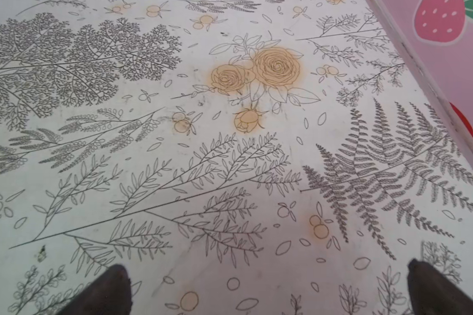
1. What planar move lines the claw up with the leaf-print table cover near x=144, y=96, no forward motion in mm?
left by 90; up by 11
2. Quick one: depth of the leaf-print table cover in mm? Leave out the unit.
204
